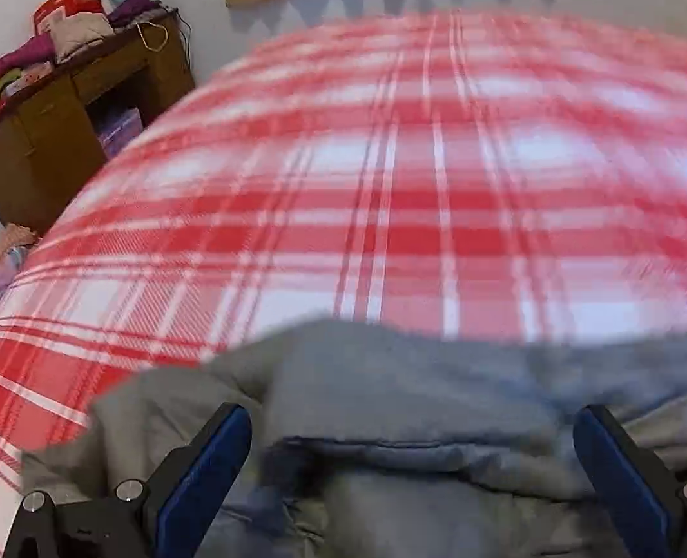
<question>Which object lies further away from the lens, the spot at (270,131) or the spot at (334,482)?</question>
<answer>spot at (270,131)</answer>
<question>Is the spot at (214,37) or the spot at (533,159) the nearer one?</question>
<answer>spot at (533,159)</answer>
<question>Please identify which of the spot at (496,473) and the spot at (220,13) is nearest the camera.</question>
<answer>spot at (496,473)</answer>
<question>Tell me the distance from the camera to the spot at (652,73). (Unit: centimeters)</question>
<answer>41.0</answer>
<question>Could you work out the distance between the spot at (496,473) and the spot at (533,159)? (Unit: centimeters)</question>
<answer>24.5</answer>
